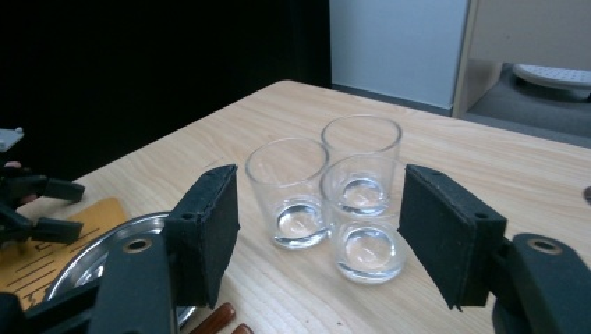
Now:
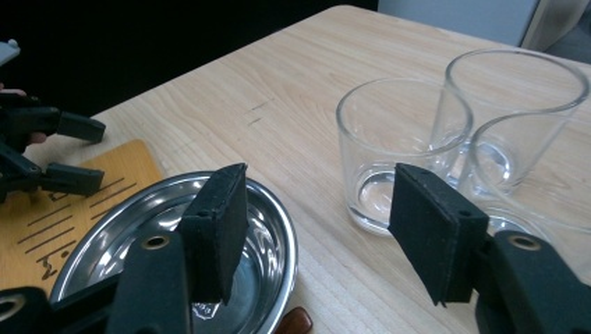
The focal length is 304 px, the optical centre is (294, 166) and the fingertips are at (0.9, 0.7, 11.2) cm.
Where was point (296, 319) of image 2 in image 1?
[223, 310]
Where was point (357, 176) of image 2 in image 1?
[275, 209]
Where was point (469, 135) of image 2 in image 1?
[323, 171]
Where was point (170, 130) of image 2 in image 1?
[139, 187]
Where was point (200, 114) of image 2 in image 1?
[163, 173]
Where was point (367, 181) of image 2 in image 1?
[283, 213]
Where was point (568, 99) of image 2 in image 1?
[384, 144]
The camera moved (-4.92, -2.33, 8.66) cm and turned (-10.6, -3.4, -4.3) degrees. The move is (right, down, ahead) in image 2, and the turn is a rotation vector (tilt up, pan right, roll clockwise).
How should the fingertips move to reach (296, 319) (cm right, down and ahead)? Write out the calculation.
In image 1: (223, 310)
Lens distortion: small
Without the rotation = (223, 310) rotated by (10.6, 3.4, 4.3) degrees = (238, 240)
Disparity in y = 240 - 319 = -79 px
Pixels from centre = 240 - 166 = 74 px
Depth = (focal length · move down - pixels from centre · move ahead) / disparity = (304 · (-2.33) - 74 · 8.66) / (-79) = (-708.32 - 640.84) / (-79) = -1349.16 / (-79) = 17.1 cm
Right of the camera = (x - centre x) · depth / focal length = (296 - 294) · 17.1 / 304 = 0.1 cm
Down from the camera = (y - centre y) · depth / focal length = (319 - 166) · 17.1 / 304 = 8.6 cm
Offset = (right, down, depth) - fingertips = (0.1, 8.6, 17.1) - (0.9, 0.7, 11.2) = (-0.8, 7.9, 5.9) cm
Between the fingers? no
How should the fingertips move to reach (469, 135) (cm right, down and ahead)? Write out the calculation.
In image 1: (323, 171)
Lens distortion: small
Without the rotation = (323, 171) rotated by (10.6, 3.4, 4.3) degrees = (344, 117)
Disparity in x = 344 - 469 = -125 px
Pixels from centre = 344 - 294 = 50 px
Depth = (focal length · move right - pixels from centre · move ahead) / disparity = (304 · (-4.92) - 50 · 8.66) / (-125) = (-1495.68 - 433) / (-125) = -1928.68 / (-125) = 15.4 cm
Right of the camera = (x - centre x) · depth / focal length = (469 - 294) · 15.4 / 304 = 8.9 cm
Down from the camera = (y - centre y) · depth / focal length = (135 - 166) · 15.4 / 304 = -1.6 cm
Offset = (right, down, depth) - fingertips = (8.9, -1.6, 15.4) - (0.9, 0.7, 11.2) = (8.0, -2.3, 4.2) cm
Between the fingers? no
